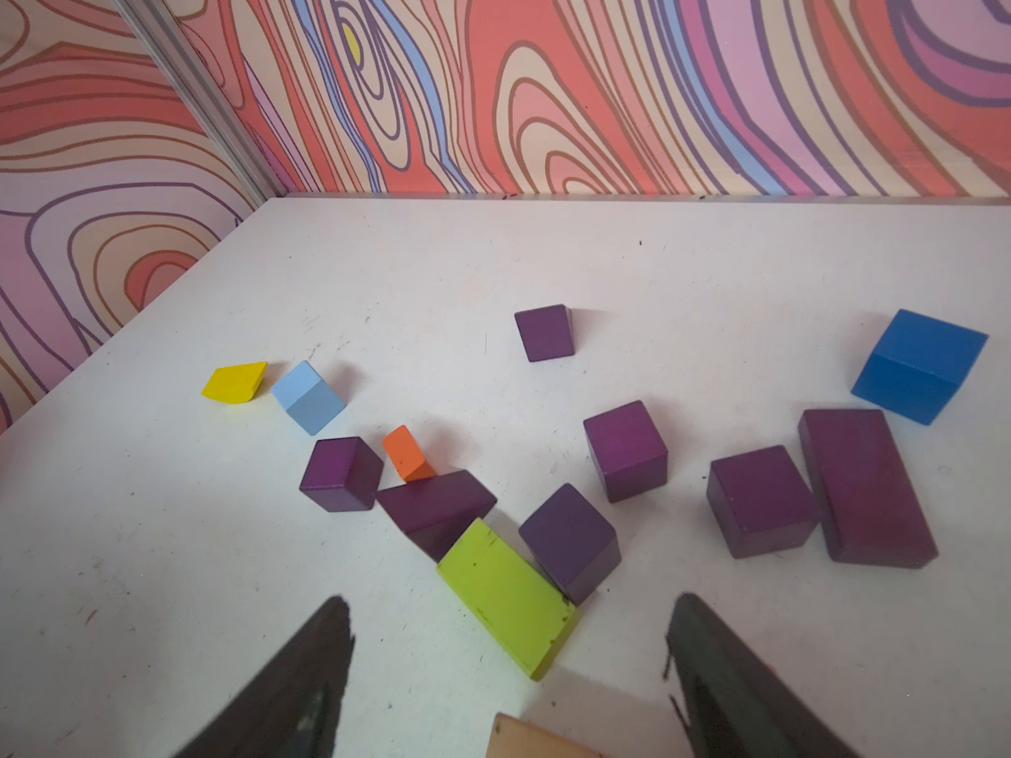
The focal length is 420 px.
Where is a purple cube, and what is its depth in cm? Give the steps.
Position in the image: (570, 541)
Endpoints: (537, 509), (605, 577)
Span in the image = √((605 − 537)² + (577 − 509)²) = 96 px
Real span ≈ 3.9 cm
Distance from the camera = focal length × real span ÷ span in the image = 420 × 3.9 ÷ 96 = 17.1 cm
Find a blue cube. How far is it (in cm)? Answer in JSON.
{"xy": [917, 364], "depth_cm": 17.8}
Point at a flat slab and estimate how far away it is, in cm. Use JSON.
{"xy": [864, 486], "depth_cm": 17.0}
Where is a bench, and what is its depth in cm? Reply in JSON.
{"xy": [711, 261], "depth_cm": 29.0}
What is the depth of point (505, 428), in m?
0.256
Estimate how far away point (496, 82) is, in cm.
38.1
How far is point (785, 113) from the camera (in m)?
0.299
